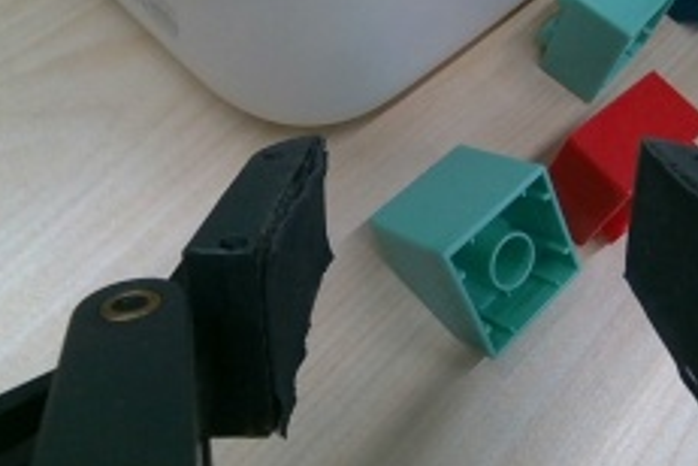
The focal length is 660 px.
Operator: Should I advise someone starting from the teal brick @ (481,243) to search to the right in the image for the red brick @ (617,158)?
Robot: yes
Operator: If the image were rotated 180 degrees in its own plane, which side of the teal brick @ (481,243) would the red brick @ (617,158) be on, right or left?
Robot: left
